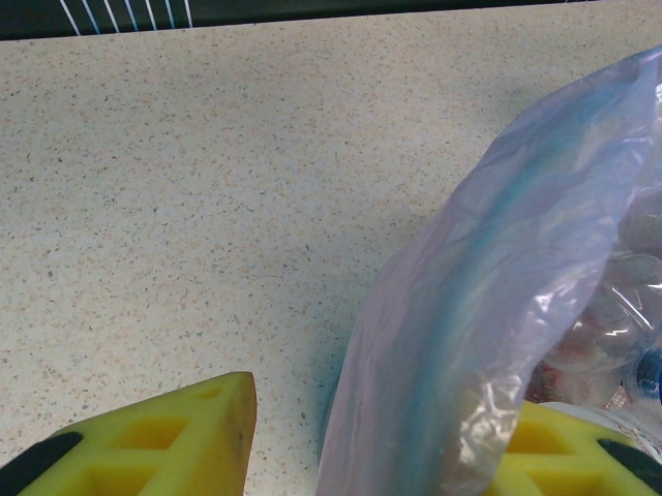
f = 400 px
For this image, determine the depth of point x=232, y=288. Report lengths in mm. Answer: 340 mm.
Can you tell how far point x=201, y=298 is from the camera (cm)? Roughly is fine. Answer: 33 cm.
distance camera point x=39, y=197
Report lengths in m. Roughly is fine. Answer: 0.34 m.
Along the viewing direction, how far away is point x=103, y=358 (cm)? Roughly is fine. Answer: 31 cm.
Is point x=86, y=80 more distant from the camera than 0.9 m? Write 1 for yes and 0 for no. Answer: 0
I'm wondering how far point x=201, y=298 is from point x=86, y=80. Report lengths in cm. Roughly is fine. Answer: 24 cm.
